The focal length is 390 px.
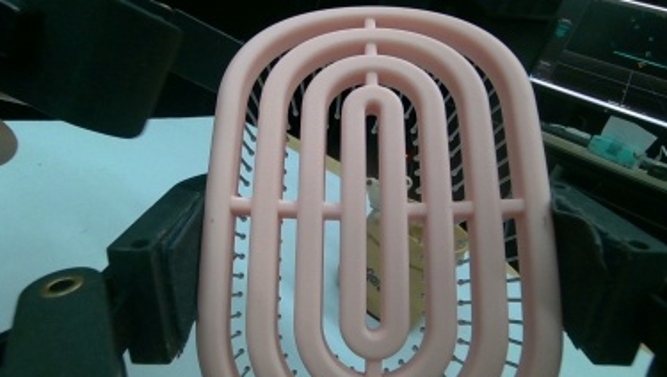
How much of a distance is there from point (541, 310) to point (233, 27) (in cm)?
148.3

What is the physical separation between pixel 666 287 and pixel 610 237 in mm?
11

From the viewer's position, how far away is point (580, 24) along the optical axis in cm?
132.8

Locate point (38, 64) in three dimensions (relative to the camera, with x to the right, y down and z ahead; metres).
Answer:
(-0.048, -0.020, 0.062)

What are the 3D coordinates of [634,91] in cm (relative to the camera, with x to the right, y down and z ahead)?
(102.5, -33.1, 130.3)

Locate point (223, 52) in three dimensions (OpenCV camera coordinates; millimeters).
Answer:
(-44, -54, 153)

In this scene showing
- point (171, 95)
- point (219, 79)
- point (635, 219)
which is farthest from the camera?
point (635, 219)

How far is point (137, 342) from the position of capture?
63 millimetres

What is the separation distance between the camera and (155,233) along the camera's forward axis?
0.213 feet

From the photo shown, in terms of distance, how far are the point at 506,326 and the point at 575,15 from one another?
1.63 m

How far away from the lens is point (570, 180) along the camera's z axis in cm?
150.6

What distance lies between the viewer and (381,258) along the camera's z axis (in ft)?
0.25

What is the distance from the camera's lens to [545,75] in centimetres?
141.6

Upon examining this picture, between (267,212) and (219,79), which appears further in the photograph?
(219,79)

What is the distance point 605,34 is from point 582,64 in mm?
111

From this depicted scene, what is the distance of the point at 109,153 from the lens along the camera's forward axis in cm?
40.6

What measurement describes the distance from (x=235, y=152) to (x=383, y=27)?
0.162 ft

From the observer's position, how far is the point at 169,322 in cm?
6.6

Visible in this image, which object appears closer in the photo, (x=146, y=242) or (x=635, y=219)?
(x=146, y=242)

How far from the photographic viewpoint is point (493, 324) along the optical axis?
7.0 cm

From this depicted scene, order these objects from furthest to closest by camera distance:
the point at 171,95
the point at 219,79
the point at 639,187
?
the point at 171,95 → the point at 639,187 → the point at 219,79
